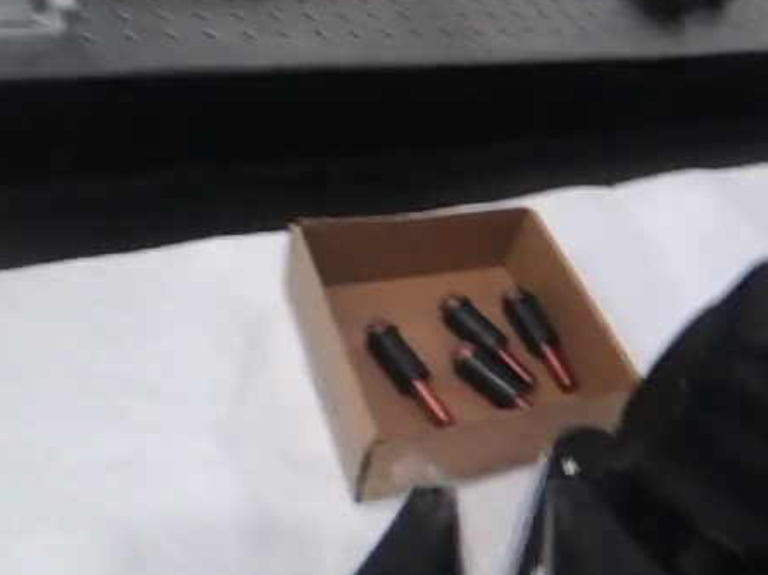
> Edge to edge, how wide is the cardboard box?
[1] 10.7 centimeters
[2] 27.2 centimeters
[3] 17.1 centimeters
3
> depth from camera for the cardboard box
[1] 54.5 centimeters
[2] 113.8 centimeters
1
